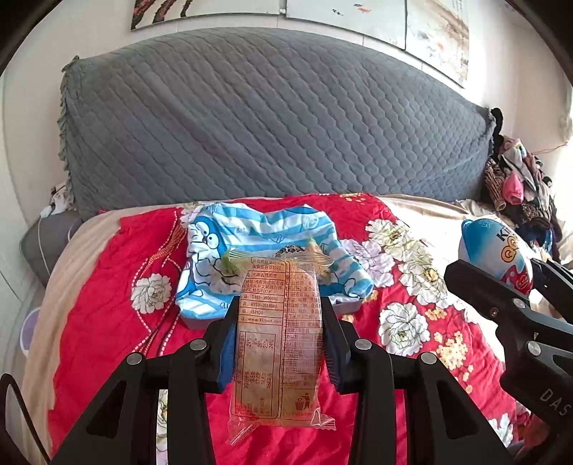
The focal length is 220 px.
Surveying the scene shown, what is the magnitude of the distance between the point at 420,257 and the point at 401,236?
0.262 feet

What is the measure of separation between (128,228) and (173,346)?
0.354m

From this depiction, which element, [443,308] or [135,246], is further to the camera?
[135,246]

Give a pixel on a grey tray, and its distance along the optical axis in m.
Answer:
[343,307], 0.344 m

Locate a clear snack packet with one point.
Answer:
(279,339)

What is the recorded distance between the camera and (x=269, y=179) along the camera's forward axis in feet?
2.252

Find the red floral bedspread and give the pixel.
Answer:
(107,322)

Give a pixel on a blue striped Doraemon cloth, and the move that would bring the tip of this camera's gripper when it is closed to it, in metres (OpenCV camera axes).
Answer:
(265, 236), offset (-0.039, -0.054, 0.345)

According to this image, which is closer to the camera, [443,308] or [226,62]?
[443,308]

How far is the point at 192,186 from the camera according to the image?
63.9 cm

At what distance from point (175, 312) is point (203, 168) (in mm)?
453

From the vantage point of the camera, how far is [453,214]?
697 mm

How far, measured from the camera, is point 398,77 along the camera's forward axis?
579mm

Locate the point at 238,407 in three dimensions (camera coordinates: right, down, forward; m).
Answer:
(-0.019, 0.069, 0.074)

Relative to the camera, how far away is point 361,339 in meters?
0.078

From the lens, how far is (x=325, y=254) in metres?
0.453

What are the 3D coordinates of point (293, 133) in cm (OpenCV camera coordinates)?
(3.1, -34.9, 62.7)

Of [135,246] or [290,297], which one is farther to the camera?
[135,246]

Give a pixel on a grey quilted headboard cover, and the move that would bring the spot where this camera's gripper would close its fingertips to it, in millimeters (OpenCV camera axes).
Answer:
(272,125), offset (-33, -398, 470)

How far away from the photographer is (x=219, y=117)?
0.553 meters

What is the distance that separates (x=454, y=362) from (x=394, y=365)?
1.159 ft

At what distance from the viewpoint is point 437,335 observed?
30.2 centimetres
